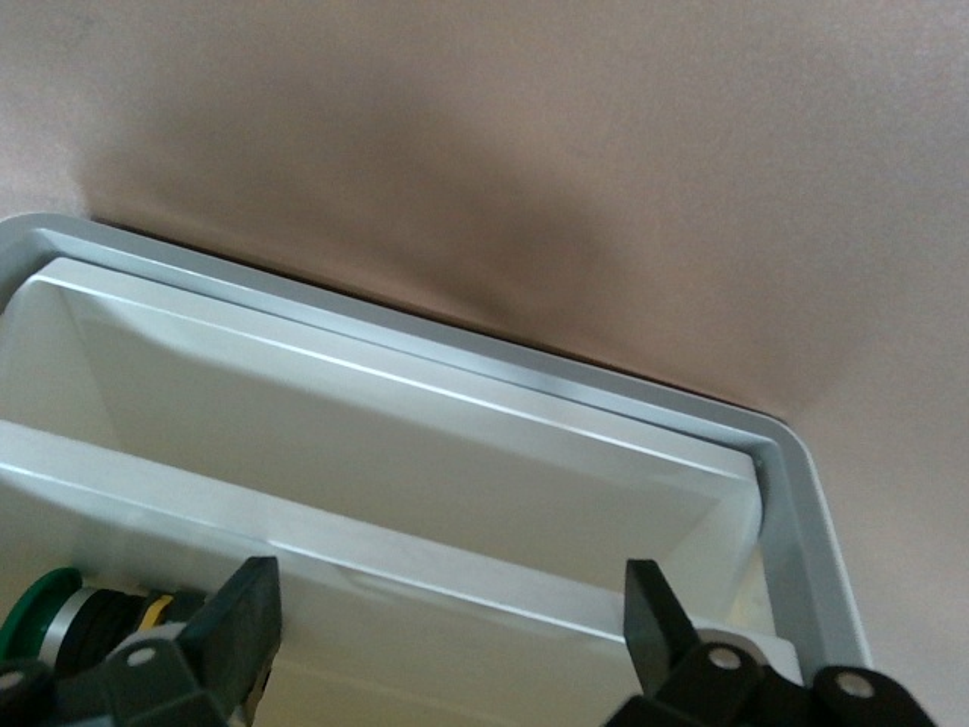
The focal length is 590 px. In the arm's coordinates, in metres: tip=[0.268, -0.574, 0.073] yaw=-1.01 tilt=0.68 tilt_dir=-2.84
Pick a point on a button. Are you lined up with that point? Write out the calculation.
Button: pixel (38, 608)
Going straight down, the gripper lands at: (452, 591)
Gap right in the picture ≈ -0.110 m
Gap up in the picture ≈ 0.003 m
Picture right, in the arm's axes = (cos(yaw), sin(yaw)) = (cos(-1.01), sin(-1.01)) = (0.532, -0.847)
Picture up, in the arm's axes = (-sin(yaw), cos(yaw)) = (0.847, 0.532)
Move = gap right * picture right + gap up * picture up = -0.110 * (0.532, -0.847) + 0.003 * (0.847, 0.532) = (-0.056, 0.095) m
Target = tip + move = (0.268, -0.574) + (-0.056, 0.095) = (0.212, -0.479) m
Length of the move = sqrt((-0.056)^2 + 0.095^2) = 0.110 m
Lined up (within 0.02 m)? 0.110 >= 0.02, so no
